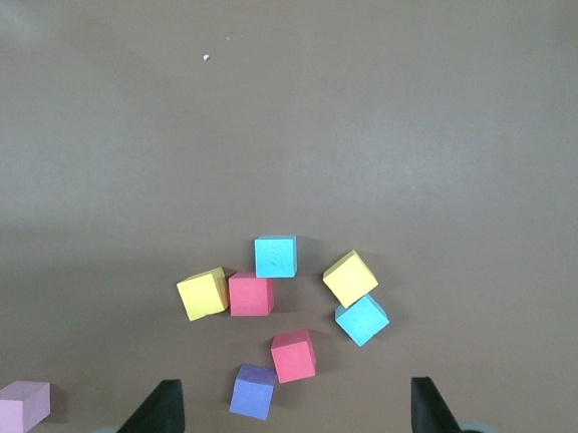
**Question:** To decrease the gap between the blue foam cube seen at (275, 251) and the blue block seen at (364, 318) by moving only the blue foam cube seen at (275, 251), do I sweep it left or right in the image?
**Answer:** Right

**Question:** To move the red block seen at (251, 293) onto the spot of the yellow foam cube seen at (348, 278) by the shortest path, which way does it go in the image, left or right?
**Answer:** Right

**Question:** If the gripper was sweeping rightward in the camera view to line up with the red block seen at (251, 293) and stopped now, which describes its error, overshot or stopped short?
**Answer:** Overshot

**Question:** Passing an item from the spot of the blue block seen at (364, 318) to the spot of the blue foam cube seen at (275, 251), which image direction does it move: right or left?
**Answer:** Left

